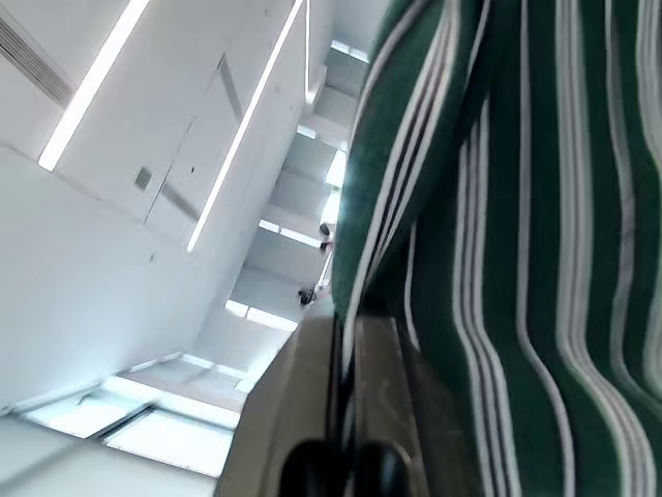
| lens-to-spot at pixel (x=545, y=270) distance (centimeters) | 10.9 |
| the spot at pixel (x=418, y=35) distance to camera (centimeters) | 8.6 |
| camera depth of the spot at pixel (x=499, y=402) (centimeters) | 8.8 |
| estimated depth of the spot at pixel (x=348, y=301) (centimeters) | 8.0 |
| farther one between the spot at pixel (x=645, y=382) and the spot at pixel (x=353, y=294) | spot at pixel (x=645, y=382) |
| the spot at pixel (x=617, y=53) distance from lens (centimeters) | 11.4 |
